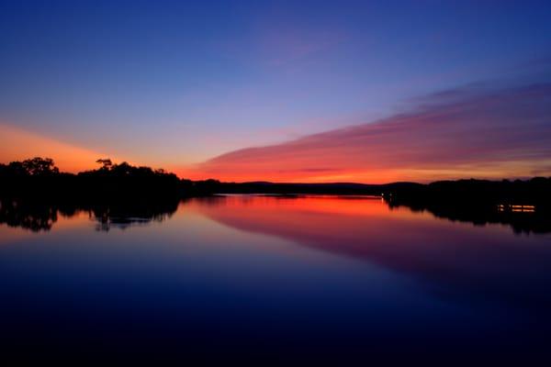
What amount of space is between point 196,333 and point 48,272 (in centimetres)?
1058

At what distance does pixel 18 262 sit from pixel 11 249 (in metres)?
4.55

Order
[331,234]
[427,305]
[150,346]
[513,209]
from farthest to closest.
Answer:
[513,209] → [331,234] → [427,305] → [150,346]

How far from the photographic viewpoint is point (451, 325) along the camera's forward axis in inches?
437

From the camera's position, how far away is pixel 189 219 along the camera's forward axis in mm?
45281

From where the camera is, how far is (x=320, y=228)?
37125 mm

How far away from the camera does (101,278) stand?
16.0 meters

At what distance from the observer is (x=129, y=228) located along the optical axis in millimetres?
33000

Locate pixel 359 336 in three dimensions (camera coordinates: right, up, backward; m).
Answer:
(2.23, -4.05, -10.11)

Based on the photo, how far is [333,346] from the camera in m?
9.40

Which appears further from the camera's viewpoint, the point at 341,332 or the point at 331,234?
the point at 331,234

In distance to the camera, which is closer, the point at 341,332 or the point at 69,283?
the point at 341,332

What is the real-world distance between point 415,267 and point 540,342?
32.5 ft

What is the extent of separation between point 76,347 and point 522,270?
65.4ft

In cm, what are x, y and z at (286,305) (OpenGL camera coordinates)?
(35, -408, -1278)

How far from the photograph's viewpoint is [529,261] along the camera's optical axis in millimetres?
21484

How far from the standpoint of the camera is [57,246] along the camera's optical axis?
2373cm

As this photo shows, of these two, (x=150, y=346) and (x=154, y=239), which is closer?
(x=150, y=346)

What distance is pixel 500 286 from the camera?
15.8 m

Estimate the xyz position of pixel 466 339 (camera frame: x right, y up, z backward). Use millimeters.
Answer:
(5027, -4111, -10016)

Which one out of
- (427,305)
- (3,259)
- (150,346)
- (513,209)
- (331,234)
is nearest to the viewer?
(150,346)

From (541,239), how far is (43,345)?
33.6 metres

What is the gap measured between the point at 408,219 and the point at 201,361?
45383 mm
